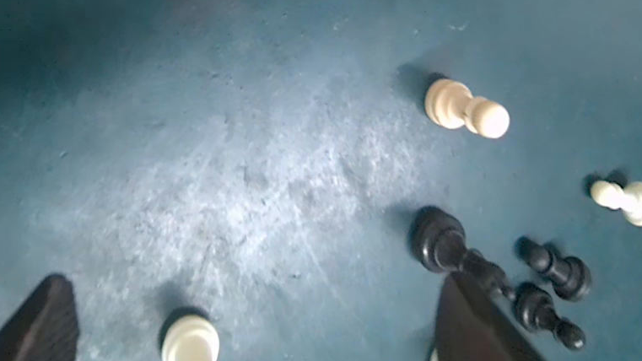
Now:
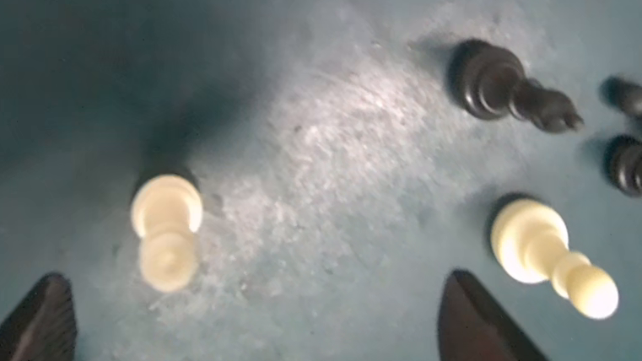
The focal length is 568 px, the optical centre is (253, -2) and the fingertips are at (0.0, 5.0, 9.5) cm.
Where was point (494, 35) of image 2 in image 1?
[444, 203]
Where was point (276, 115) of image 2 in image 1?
[280, 264]
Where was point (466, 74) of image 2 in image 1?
[425, 237]
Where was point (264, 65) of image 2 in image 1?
[275, 224]
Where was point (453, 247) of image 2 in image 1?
out of view
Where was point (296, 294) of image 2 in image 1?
out of view
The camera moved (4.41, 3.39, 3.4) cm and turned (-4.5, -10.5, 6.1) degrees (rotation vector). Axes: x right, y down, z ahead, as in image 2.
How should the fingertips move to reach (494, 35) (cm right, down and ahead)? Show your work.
In image 1: (444, 203)
Lens distortion: small, but non-square pixels can throw off triangulation
Depth ≈ 15.6 cm
Right of the camera = (x − centre x) × depth / focal length = (494 − 253) × 15.6 / 568 = 6.6 cm
Down from the camera = (y − centre y) × depth / focal length = (35 − (-2)) × 15.6 / 568 = 1.0 cm
From the fingertips = (right, down, depth) − fingertips = (6.6, 1.0, 15.6) − (0.0, 5.0, 9.5) = (6.6, -4.0, 6.1) cm
Would the fingertips close on that exact spot? no
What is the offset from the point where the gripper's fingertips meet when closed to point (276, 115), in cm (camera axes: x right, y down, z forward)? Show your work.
In image 1: (280, 264)
Lens distortion: small
With the camera's turn undone = (280, 264) rotated by (4.5, 10.5, -6.1) degrees = (410, 209)
Shift in x = 410 − 276 = 134 px
Pixels from centre = 410 − 253 = 157 px
Depth = (focal length × move right − pixels from centre × move ahead) / shift = (568 × 4.41 − 157 × 3.4) / 134 = (2504.88 − 533.8) / 134 = 1971.08 / 134 = 14.7 cm
Right of the camera ≈ 0.6 cm
Down from the camera ≈ 2.8 cm
From the fingertips = (right, down, depth) − fingertips = (0.6, 2.8, 14.7) − (0.0, 5.0, 9.5) = (0.6, -2.2, 5.2) cm
Would the fingertips close on that exact spot? no
